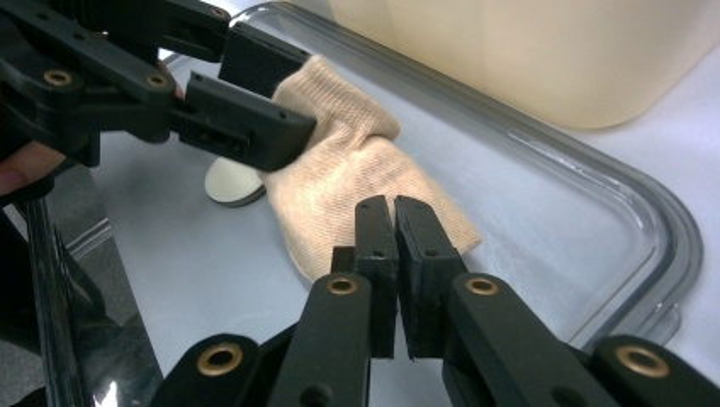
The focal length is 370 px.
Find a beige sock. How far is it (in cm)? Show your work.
Pixel: (357, 180)
Opposite edges: (283, 233), (398, 148)
Size in pixels = √((398 - 283)² + (233 - 148)²) = 143 px
Actual size ≈ 4.5 cm
Depth = focal length · actual size / size in pixels = 370 · 4.5 / 143 = 11.6 cm
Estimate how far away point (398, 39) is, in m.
0.189
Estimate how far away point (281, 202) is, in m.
0.117
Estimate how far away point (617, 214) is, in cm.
12.1
